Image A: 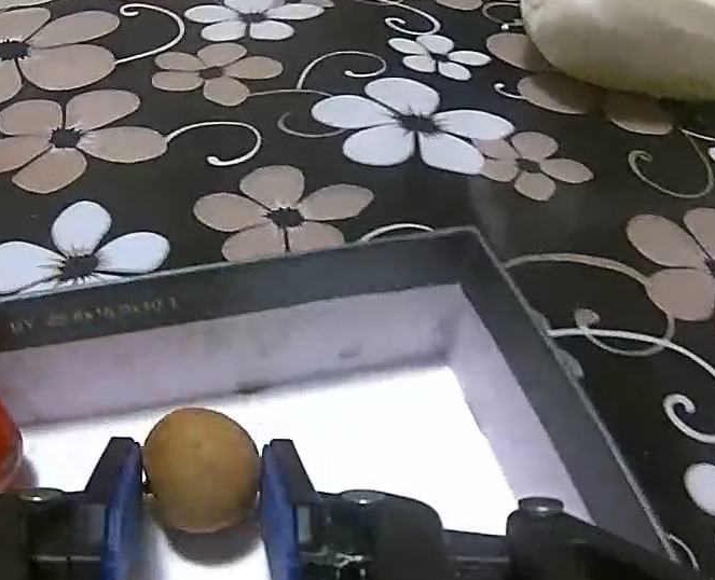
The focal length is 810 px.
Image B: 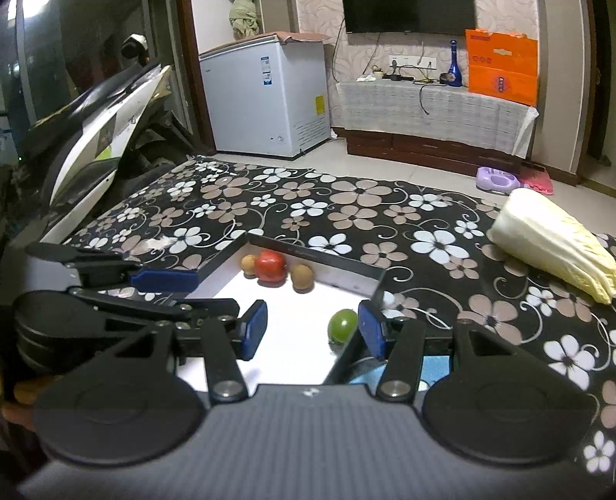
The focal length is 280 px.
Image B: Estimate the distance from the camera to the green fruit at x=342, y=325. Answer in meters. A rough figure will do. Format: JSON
{"result_m": 0.23}
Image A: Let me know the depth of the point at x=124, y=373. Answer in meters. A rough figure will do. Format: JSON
{"result_m": 0.18}
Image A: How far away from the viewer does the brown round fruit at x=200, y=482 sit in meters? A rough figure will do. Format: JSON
{"result_m": 0.14}
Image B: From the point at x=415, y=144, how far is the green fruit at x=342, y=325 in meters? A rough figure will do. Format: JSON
{"result_m": 1.61}
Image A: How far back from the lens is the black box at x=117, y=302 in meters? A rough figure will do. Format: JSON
{"result_m": 0.17}
